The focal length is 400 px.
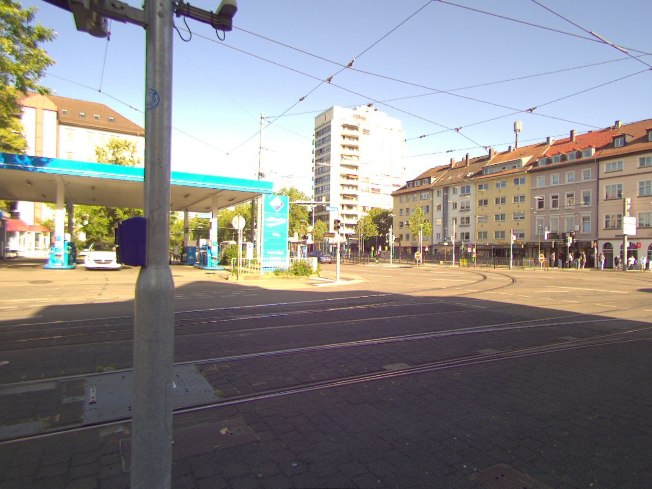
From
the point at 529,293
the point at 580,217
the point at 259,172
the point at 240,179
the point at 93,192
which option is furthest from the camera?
the point at 580,217

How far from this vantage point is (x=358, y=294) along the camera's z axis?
1192cm

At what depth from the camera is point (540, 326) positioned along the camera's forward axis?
7.24m

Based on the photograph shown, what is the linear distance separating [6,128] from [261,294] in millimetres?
48650

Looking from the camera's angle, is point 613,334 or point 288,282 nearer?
point 613,334

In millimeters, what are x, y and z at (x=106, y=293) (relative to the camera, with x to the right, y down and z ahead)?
(-7021, 1509, 12914)

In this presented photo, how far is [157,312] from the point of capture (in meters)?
8.16

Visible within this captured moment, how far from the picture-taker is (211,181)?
22536 mm

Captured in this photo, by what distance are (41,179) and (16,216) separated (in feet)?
101

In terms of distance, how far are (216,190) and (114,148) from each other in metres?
35.3

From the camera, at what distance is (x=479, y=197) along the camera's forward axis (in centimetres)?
7393

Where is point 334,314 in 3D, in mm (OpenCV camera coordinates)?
(171, 1374, 8167)

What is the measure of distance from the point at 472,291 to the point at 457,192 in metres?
66.1

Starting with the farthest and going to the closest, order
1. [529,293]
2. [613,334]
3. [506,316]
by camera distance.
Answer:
[529,293] → [506,316] → [613,334]

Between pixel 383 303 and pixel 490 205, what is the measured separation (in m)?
65.6

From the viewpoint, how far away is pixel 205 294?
1210 cm

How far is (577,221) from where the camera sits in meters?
56.6

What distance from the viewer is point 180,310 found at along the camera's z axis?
27.8 feet

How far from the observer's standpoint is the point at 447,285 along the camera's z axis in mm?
15001

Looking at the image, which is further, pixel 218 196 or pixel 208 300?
pixel 218 196

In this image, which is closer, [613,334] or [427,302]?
[613,334]

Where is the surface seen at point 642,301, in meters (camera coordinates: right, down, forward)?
(8.83, 1.54, 11.10)

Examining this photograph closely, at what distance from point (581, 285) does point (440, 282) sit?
5359 millimetres
